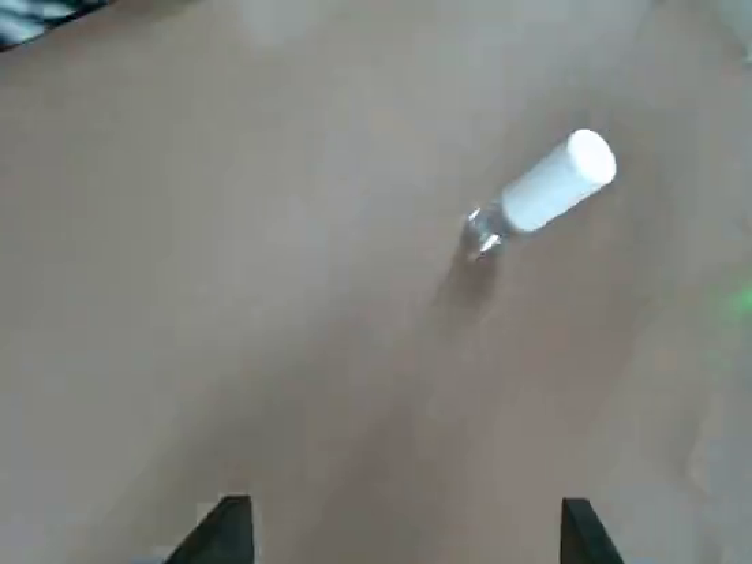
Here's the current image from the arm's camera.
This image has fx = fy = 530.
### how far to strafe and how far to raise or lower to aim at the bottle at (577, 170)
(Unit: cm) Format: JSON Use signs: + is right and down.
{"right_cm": 13.4, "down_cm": -16.3}

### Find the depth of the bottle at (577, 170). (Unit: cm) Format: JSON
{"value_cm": 50.4}

